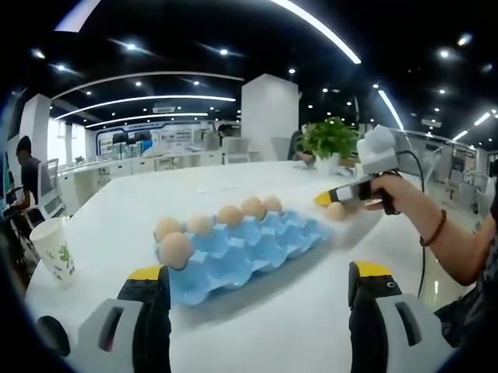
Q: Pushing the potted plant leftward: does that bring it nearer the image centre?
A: yes
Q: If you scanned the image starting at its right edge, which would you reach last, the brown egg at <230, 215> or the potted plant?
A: the brown egg
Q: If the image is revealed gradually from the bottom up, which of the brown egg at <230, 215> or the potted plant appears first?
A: the brown egg
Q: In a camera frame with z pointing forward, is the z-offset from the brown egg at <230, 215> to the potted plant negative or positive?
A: positive
